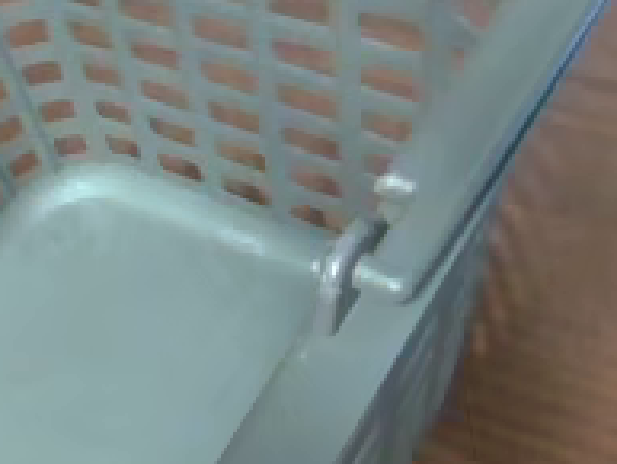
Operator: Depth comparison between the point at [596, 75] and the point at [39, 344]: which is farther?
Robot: point at [596, 75]
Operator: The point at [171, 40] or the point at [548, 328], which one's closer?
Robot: point at [171, 40]
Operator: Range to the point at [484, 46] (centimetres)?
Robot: 19.2
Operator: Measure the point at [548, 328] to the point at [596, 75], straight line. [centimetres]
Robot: 14.4
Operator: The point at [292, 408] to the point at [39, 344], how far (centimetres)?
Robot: 33.1
